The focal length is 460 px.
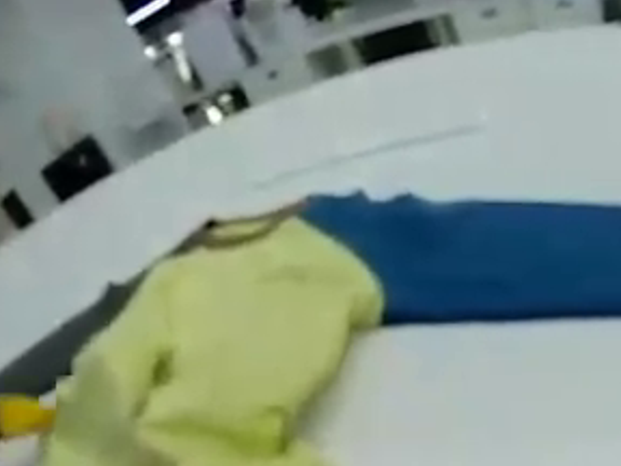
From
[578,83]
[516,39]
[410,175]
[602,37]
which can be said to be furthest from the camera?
[516,39]

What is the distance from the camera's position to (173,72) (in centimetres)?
264.5

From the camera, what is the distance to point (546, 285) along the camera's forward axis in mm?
241

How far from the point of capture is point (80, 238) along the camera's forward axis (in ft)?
2.75

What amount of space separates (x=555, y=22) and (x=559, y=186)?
7.226 feet

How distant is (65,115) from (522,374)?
10.189ft

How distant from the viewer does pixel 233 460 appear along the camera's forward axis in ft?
0.58

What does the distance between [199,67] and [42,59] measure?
3.661 ft

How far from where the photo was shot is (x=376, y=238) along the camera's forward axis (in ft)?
1.16

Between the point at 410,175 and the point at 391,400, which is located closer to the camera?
the point at 391,400

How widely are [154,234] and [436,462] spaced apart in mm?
536

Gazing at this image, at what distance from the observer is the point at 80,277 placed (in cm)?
62.2

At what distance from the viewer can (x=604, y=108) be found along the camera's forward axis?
1.417 ft

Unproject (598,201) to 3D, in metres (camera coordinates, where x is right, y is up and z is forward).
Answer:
(0.214, 0.036, 0.293)

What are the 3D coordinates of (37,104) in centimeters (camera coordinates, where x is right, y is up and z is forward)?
(-180.9, 99.0, 261.5)

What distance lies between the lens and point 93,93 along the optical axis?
107.23 inches

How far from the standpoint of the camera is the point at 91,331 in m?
0.44

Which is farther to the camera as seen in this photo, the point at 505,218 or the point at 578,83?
the point at 578,83

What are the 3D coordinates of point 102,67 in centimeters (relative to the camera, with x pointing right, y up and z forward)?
(-142.8, 125.3, 284.0)

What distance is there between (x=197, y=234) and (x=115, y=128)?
2.69m

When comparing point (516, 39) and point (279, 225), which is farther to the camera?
point (516, 39)

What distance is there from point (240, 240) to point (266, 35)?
229.0 cm

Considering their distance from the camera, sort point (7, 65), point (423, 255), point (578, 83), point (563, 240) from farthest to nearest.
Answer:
1. point (7, 65)
2. point (578, 83)
3. point (423, 255)
4. point (563, 240)
